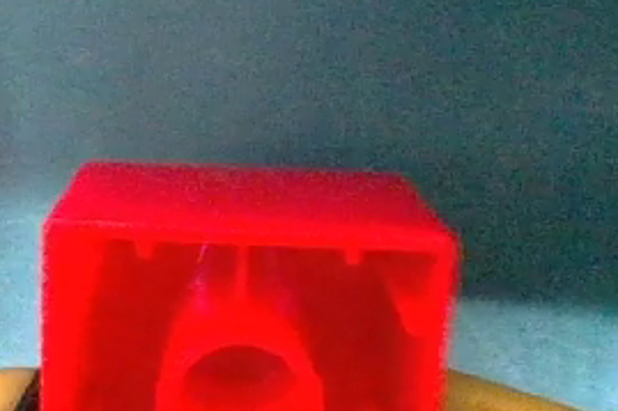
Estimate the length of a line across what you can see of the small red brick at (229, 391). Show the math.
True span ~ 3.4 cm
Edges: (41, 387), (441, 396)
Span in the image = sqrt((441 - 41)**2 + (396 - 387)**2) = 400 px
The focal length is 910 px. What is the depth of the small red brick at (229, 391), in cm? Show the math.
Depth = focal length * true span / span in the image = 910 * 3.4 / 400 = 7.7 cm
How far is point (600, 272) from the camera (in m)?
0.105
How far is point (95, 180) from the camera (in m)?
0.092
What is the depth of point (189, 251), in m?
0.081
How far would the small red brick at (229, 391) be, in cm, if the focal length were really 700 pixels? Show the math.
Depth = focal length * true span / span in the image = 700 * 3.4 / 400 = 6.0 cm
